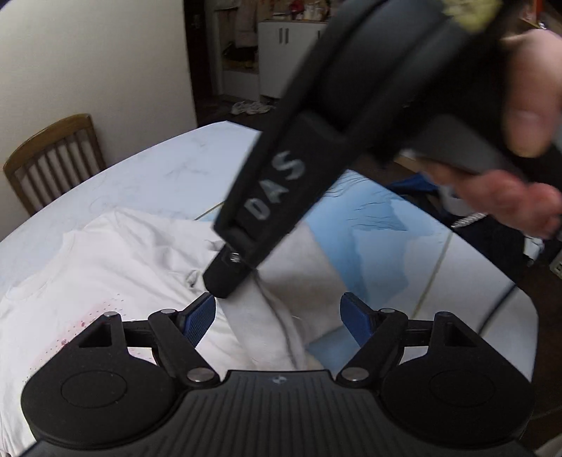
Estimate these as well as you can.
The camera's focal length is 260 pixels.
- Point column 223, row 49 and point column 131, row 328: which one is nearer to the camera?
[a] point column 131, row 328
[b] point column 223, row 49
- a
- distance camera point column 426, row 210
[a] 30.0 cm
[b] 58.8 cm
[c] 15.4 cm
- b
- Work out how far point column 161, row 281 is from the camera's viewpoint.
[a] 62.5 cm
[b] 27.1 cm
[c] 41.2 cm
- b
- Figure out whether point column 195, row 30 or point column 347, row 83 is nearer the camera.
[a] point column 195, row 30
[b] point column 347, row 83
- b
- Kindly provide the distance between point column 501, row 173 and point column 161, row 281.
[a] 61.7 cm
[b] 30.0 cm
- b
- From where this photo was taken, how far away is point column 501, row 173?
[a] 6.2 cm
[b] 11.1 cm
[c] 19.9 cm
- a
